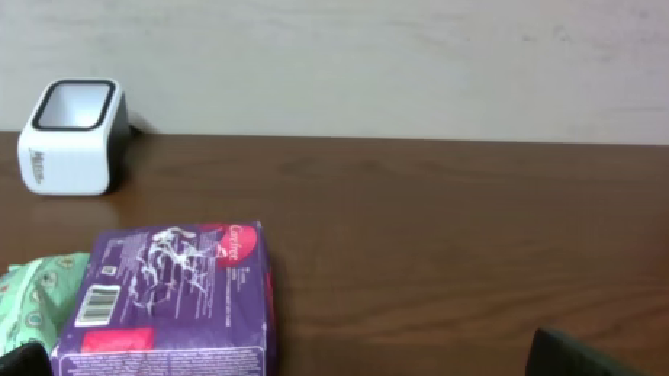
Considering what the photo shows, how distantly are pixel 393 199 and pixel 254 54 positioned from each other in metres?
0.238

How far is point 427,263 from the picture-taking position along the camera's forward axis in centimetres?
39.6

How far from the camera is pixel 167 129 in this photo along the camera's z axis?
0.587 m

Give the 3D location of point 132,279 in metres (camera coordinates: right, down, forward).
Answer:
(-0.121, 0.055, 0.268)

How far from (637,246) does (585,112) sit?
0.237 metres

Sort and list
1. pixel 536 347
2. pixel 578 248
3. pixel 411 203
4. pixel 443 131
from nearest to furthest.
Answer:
pixel 536 347 → pixel 578 248 → pixel 411 203 → pixel 443 131

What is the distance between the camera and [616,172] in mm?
577

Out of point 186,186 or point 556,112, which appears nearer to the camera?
point 186,186

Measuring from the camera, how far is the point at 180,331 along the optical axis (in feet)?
0.785

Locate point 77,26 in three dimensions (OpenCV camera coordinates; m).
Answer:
(-0.296, -0.187, 0.518)

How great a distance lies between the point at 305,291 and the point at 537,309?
17.0 cm

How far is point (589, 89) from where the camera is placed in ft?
2.002

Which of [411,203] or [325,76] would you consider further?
[325,76]

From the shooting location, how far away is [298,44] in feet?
1.813

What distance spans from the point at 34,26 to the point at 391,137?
1.469 ft

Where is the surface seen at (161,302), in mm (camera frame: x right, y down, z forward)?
(-97, 65, 254)

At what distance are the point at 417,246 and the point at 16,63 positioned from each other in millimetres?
508

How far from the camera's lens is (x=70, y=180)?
0.436m

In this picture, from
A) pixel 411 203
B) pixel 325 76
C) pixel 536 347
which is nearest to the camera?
pixel 536 347

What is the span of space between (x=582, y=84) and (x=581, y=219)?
0.212m

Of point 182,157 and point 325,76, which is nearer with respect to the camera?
point 182,157

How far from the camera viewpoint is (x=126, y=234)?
30.5cm

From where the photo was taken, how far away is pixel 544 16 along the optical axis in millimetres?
564
